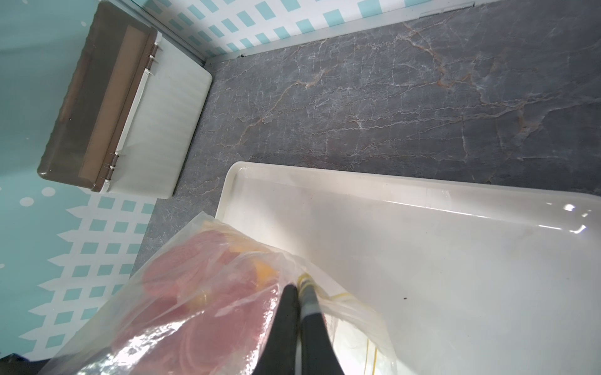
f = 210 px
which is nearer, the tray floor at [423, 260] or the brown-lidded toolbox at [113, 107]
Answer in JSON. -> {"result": "tray floor"}
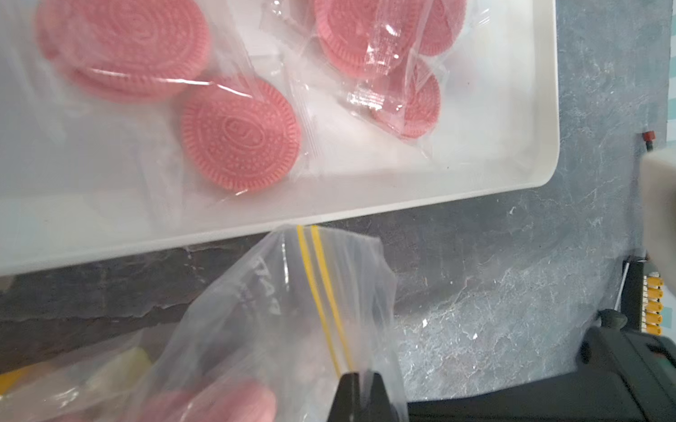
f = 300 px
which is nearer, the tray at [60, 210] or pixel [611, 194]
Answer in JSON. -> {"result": "tray at [60, 210]"}
